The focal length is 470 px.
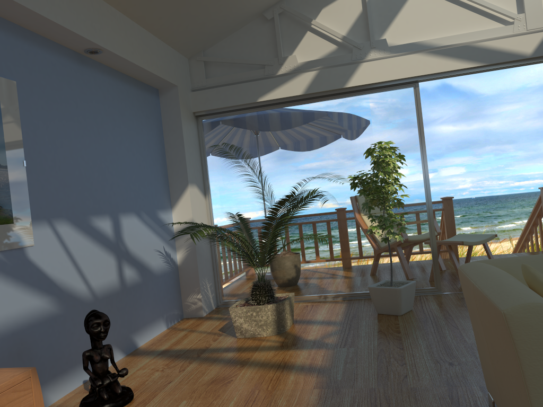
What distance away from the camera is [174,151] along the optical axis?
4.47 metres

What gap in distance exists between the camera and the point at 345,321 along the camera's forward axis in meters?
3.73

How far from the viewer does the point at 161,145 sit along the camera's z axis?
443 cm

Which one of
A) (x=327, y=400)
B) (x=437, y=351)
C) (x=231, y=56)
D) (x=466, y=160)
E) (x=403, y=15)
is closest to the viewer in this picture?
(x=327, y=400)

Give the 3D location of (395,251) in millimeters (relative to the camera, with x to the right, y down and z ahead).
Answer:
(1173, 455, 4455)

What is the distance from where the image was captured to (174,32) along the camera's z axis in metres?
4.17

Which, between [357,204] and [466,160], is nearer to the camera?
[357,204]

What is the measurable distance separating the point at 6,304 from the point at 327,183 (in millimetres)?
2964

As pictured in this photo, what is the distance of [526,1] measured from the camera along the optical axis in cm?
407

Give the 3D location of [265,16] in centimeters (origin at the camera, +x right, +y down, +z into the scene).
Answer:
(-5, -182, 459)

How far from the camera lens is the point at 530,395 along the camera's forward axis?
4.36ft

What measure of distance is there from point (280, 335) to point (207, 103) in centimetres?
242

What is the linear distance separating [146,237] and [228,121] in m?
1.53

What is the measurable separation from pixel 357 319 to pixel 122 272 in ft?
6.11

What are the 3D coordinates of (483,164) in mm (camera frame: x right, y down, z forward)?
(4656, -854, 10309)

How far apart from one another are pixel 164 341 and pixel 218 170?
1828mm

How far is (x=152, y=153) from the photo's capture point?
423 cm

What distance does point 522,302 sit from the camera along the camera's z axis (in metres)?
1.34

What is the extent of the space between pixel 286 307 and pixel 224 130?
79.9 inches

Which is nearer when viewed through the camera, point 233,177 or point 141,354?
point 141,354

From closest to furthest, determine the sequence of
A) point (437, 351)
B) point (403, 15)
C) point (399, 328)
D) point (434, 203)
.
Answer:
1. point (437, 351)
2. point (399, 328)
3. point (403, 15)
4. point (434, 203)

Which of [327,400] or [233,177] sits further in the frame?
[233,177]

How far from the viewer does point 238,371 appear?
2876 millimetres
